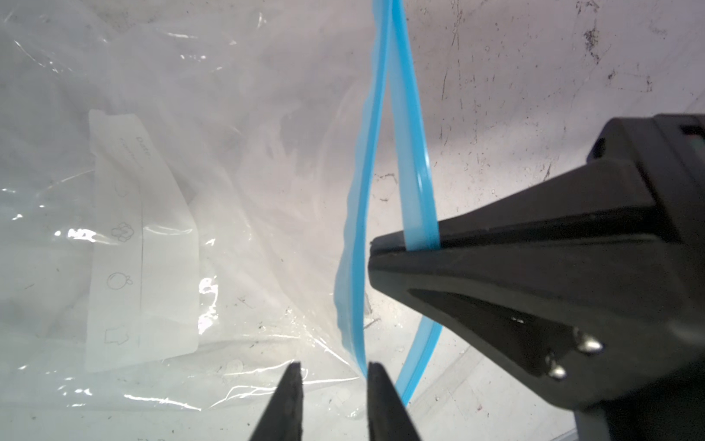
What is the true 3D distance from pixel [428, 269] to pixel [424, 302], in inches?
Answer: 0.7 inches.
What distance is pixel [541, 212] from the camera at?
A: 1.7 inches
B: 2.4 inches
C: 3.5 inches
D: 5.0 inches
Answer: C
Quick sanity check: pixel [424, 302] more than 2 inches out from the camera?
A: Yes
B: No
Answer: A
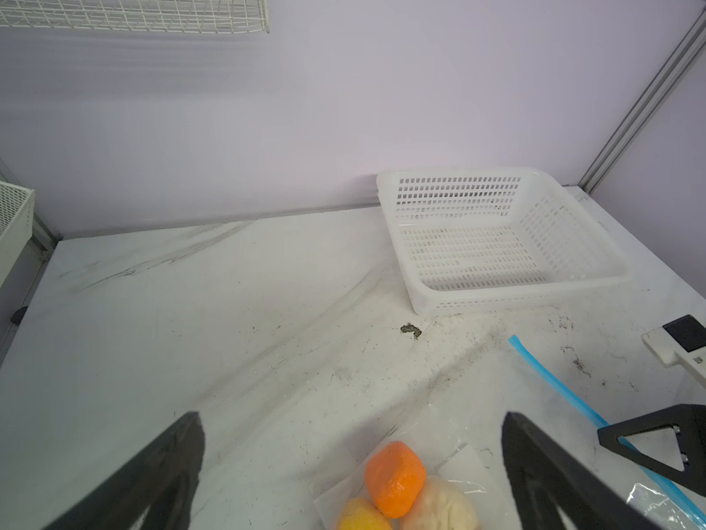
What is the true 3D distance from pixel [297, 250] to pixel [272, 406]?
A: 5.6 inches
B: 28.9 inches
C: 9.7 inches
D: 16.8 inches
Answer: C
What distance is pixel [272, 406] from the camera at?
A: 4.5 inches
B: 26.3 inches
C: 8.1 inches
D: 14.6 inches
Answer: D
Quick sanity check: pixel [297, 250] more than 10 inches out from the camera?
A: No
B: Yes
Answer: B
